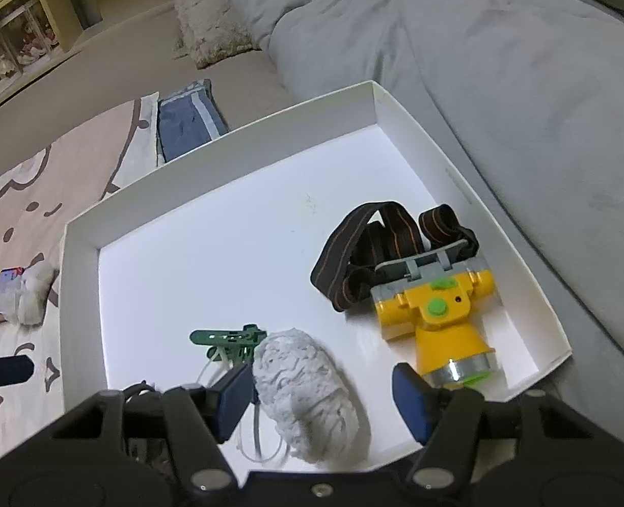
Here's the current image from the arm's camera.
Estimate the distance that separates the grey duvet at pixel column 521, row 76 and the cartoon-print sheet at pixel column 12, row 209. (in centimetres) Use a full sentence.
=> Between the grey duvet at pixel column 521, row 76 and the cartoon-print sheet at pixel column 12, row 209, the distance is 63.4 centimetres.
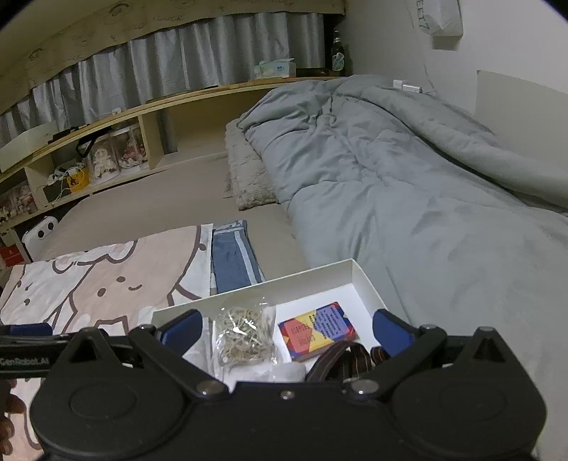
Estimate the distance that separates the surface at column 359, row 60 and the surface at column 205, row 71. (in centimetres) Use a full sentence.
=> Between the surface at column 359, row 60 and the surface at column 205, row 71, the distance is 75.3 centimetres.
